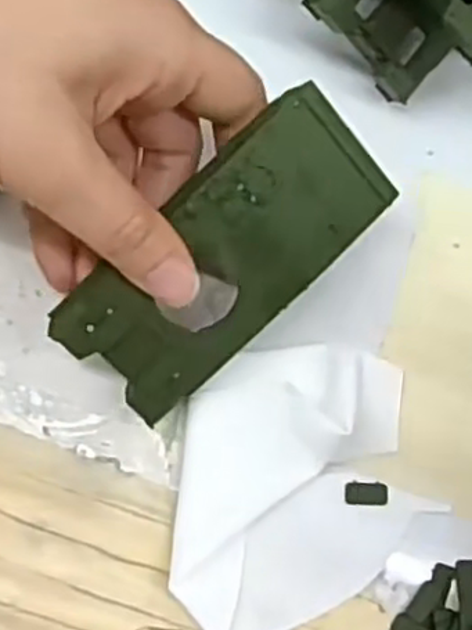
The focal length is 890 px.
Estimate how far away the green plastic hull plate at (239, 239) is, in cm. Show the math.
Edges: (79, 358), (338, 113)
Physical size ≈ 10.7 cm
Size in the image = √((338 - 79)² + (358 - 113)²) = 357 px
Depth = focal length · physical size / size in the image = 890 · 10.7 / 357 = 26.7 cm
